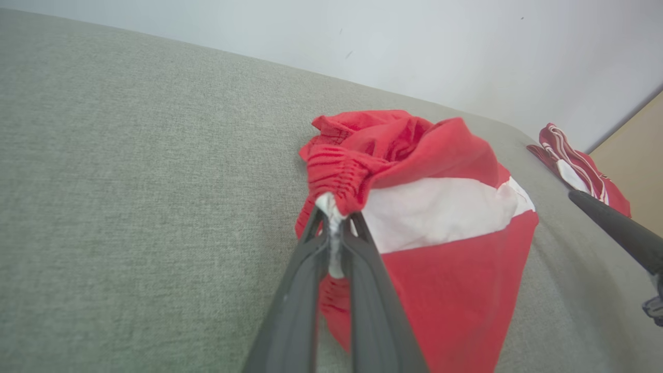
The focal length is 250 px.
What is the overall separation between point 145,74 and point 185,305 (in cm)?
20.7

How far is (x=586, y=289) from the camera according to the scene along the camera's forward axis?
24.3cm

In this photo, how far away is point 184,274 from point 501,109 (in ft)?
3.087

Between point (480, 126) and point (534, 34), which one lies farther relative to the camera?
point (534, 34)

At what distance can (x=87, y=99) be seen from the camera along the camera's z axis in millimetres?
169

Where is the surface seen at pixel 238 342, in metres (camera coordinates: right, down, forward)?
(-0.043, 0.067, 0.114)

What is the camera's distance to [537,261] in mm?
236

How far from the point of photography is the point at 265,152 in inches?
7.57

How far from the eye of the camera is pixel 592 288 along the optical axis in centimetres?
24.9

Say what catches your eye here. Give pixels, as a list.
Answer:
- waistband (336,171)

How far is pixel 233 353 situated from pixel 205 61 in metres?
0.280

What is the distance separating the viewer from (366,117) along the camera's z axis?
196mm

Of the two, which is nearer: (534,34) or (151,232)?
(151,232)

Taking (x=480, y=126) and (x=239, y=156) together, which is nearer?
(x=239, y=156)

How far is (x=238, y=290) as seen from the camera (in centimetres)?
12.6

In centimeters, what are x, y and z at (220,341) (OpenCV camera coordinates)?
(-5.1, 6.5, 11.2)

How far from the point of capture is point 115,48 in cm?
22.8

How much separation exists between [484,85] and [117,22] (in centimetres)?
84.2
